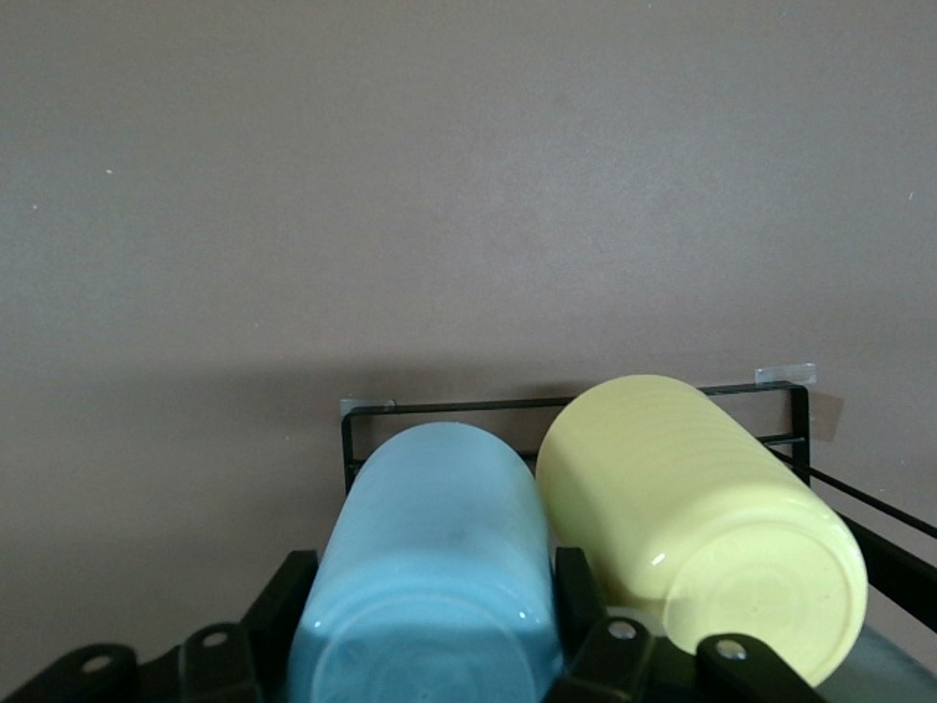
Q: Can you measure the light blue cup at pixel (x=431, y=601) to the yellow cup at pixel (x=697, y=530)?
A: Looks like 6.0 cm.
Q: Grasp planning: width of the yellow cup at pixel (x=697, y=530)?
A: 5.1 cm or so.
